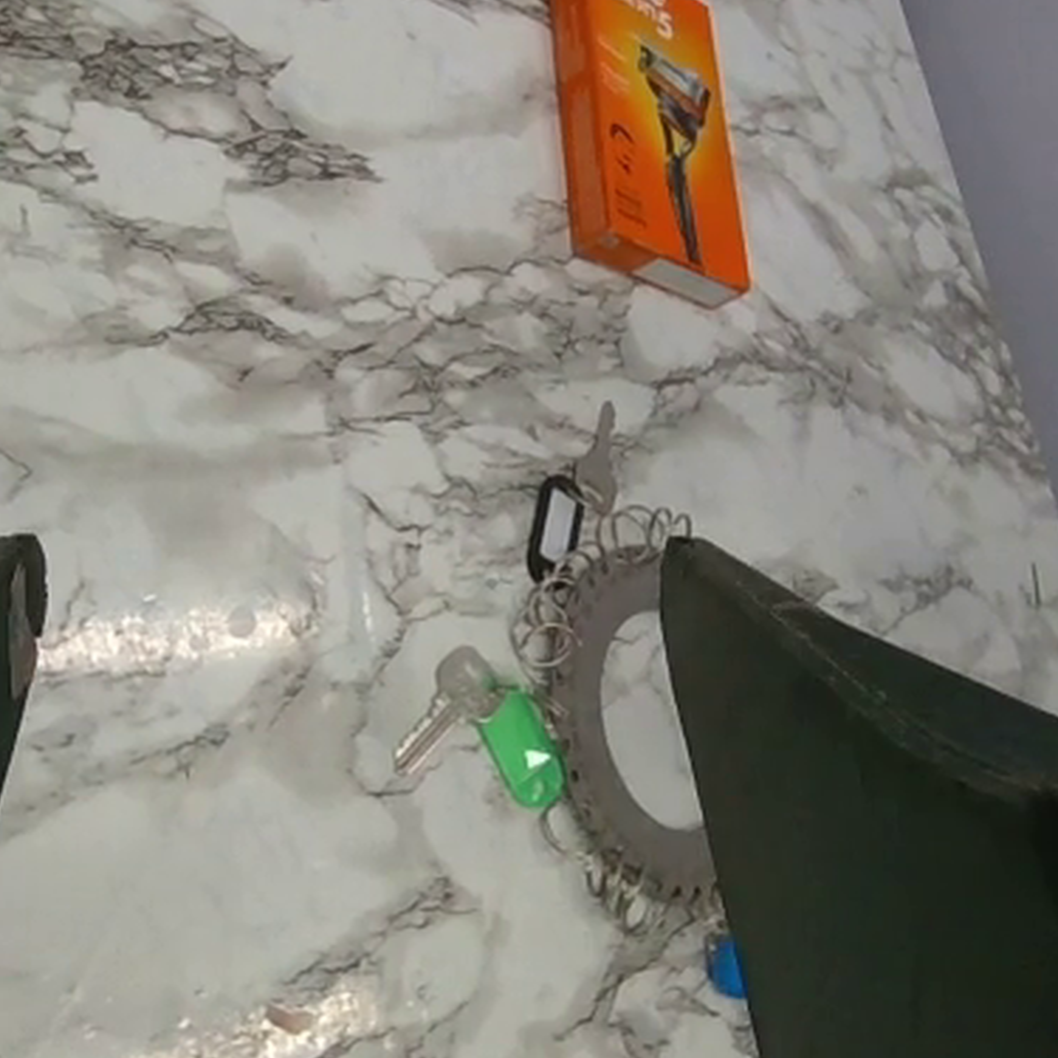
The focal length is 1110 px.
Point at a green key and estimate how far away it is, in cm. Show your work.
Position in the image: (514, 734)
Opposite edges: (499, 703), (550, 803)
Apparent size = sqrt((550 - 499)^2 + (803 - 703)^2) = 112 px
True size ≈ 4.0 cm
Distance = focal length * true size / apparent size = 1110 * 4.0 / 112 = 39.6 cm
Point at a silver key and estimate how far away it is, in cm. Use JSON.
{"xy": [472, 695], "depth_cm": 38.2}
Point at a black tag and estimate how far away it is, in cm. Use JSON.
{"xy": [560, 497], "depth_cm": 44.2}
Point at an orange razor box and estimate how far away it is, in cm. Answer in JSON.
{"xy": [647, 142], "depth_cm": 52.5}
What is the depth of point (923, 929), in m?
0.077
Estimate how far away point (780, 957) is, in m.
0.105
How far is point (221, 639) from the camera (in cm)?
33.6
